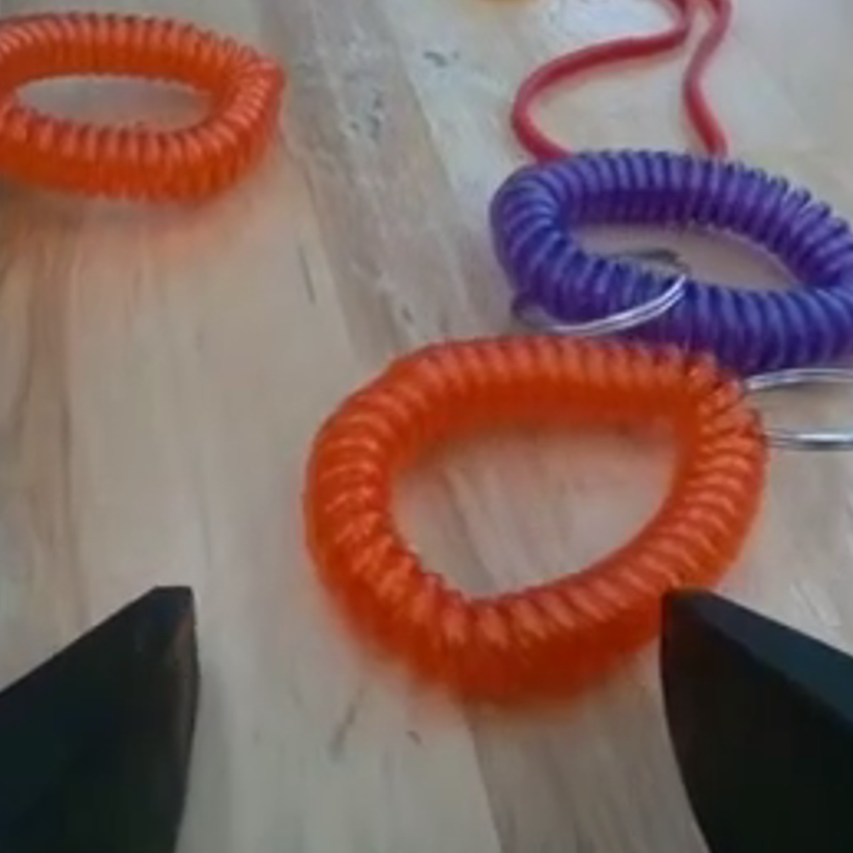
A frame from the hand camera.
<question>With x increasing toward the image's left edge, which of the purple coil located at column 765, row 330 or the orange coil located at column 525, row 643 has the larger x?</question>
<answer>the orange coil</answer>
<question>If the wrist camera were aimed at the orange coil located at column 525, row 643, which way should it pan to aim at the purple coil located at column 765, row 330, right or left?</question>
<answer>right</answer>
